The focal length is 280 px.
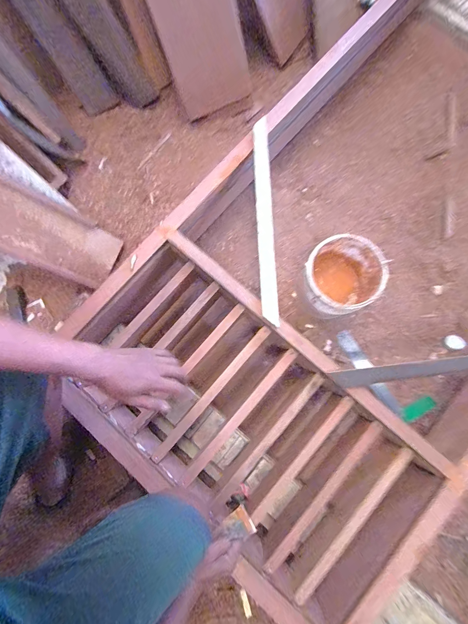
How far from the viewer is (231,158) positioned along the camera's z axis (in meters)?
0.730

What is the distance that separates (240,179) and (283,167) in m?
0.243

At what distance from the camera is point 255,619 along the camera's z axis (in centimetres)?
70.5

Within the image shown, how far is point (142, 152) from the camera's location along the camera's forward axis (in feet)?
3.125

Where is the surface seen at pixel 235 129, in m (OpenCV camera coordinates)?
(0.004, -0.639, 0.972)

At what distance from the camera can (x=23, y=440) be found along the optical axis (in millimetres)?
445

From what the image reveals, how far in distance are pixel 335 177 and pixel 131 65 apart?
0.790m

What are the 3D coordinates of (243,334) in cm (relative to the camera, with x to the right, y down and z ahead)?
(3.0, 6.8, 85.9)

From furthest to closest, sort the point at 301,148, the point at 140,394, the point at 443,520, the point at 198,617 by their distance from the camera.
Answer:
1. the point at 301,148
2. the point at 198,617
3. the point at 443,520
4. the point at 140,394

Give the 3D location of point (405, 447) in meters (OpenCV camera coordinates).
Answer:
(0.388, 0.307, 0.629)

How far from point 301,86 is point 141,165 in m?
0.543

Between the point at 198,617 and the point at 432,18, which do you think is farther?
the point at 432,18

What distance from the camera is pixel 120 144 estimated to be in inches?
37.75

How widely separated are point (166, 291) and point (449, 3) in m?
1.530

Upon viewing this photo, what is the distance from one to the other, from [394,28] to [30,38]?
126.8 centimetres

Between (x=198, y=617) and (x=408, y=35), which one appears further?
(x=408, y=35)

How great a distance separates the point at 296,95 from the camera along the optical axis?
772mm

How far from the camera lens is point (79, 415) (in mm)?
580

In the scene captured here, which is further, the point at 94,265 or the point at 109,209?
the point at 109,209

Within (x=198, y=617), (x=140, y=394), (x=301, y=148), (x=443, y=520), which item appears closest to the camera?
(x=140, y=394)

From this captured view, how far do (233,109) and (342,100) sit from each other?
15.38 inches

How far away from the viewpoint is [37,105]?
1017mm

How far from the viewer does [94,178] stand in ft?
3.126
